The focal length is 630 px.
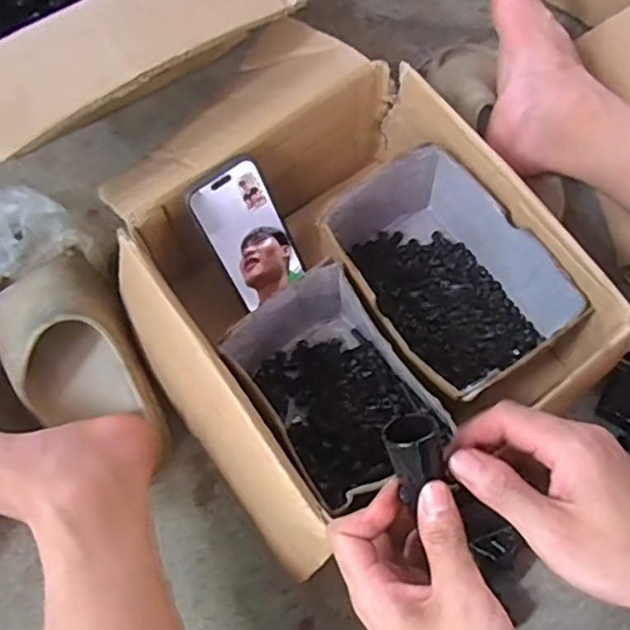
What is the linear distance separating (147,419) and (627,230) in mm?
507

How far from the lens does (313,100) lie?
22.70 inches

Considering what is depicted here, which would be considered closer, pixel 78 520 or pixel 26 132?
pixel 78 520

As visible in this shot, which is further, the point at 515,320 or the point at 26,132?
the point at 515,320

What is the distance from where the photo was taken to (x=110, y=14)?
0.586 metres

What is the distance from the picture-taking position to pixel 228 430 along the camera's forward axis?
0.497 metres

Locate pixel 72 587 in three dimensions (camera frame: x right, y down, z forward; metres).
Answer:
(-0.162, 0.182, 0.421)

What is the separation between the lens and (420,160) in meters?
0.576

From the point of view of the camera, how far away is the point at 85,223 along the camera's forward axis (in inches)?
26.74

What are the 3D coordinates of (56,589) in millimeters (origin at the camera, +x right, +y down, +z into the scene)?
(-175, 186, 426)

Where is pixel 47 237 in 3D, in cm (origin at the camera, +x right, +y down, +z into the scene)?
(-24.9, -7.2, 60.5)

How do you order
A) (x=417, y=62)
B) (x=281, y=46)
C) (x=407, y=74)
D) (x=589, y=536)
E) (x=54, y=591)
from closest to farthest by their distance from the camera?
(x=589, y=536)
(x=54, y=591)
(x=407, y=74)
(x=281, y=46)
(x=417, y=62)

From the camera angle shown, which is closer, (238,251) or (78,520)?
(78,520)

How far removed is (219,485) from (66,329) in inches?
7.67

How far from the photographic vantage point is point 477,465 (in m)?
0.328

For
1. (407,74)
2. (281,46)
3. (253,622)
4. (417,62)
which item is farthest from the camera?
(417,62)

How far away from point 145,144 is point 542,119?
420mm

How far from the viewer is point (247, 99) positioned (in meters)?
0.596

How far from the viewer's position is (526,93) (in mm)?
609

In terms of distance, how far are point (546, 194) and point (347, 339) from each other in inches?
9.91

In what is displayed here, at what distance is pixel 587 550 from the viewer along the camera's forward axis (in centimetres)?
30.0

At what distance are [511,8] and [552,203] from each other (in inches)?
7.54

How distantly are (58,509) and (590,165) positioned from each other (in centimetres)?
53.0
